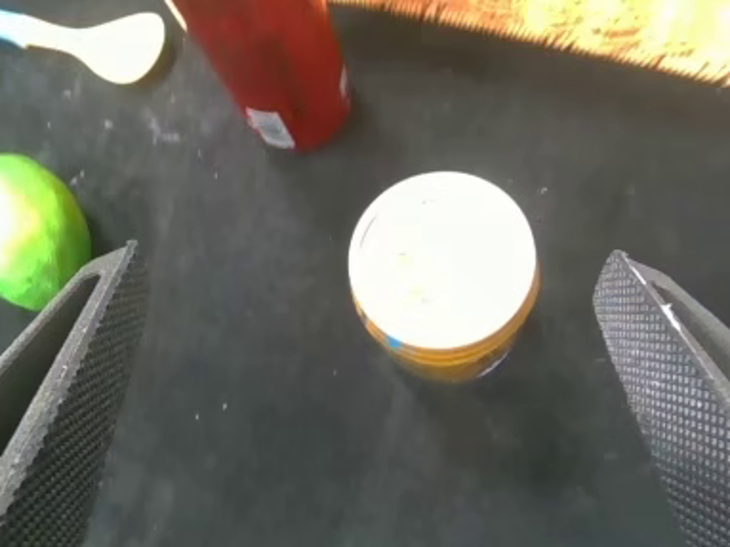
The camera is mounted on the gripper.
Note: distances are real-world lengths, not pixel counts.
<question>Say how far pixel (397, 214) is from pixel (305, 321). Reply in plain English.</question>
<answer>Around 0.107 metres.</answer>
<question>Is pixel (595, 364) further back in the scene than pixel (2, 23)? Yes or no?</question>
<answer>no</answer>
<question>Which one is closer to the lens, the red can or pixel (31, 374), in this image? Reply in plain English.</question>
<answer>Should be pixel (31, 374).</answer>
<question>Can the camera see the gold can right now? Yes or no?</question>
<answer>yes</answer>
